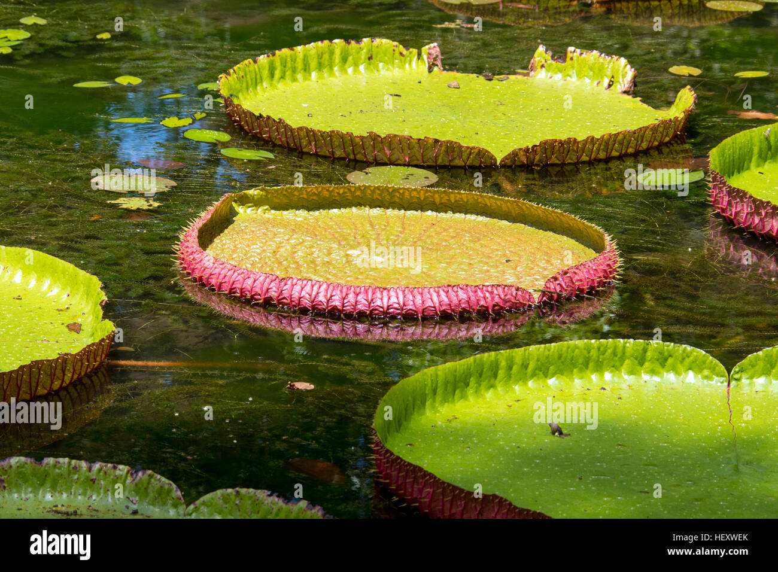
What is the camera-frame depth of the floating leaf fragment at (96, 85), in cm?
736.7
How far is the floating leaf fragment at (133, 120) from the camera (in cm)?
665.6
